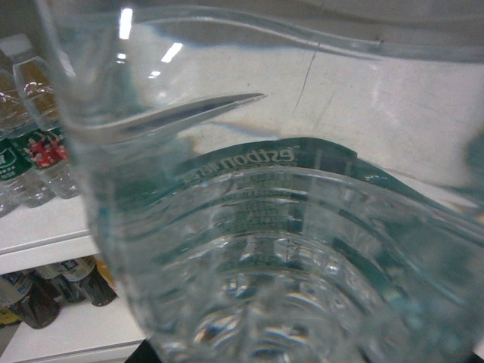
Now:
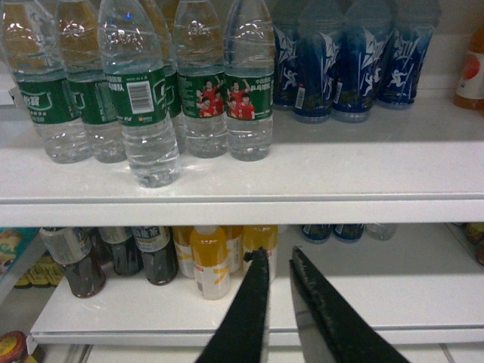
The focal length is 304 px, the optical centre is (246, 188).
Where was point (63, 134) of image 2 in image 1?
out of view
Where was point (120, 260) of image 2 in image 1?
[64, 290]
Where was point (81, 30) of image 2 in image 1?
out of view
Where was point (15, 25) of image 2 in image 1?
out of view
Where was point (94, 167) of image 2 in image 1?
out of view
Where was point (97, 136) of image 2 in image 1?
out of view
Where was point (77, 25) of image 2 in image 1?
out of view
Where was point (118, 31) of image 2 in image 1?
out of view
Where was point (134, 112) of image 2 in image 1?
out of view
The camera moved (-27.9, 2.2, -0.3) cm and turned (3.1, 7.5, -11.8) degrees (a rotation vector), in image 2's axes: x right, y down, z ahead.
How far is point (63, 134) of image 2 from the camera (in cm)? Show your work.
Same point in image 1: out of view, so can't triangulate
Depth by eye ≈ 40.6 cm
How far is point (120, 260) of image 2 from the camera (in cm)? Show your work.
Same point in image 1: (64, 290)
Lens distortion: small
Without the rotation = (64, 290) rotated by (-3.1, -7.5, 11.8) degrees = (-21, 271)
Disparity in x = -21 − 120 = -141 px
Pixels from centre = -21 − 246 = -267 px
Depth = (focal length × move right − pixels from centre × move ahead) / disparity = (304 × (-27.9) − (-267) × (-0.3)) / (-141) = (-8481.6 − 80.1) / (-141) = -8561.7 / (-141) = 60.7 cm
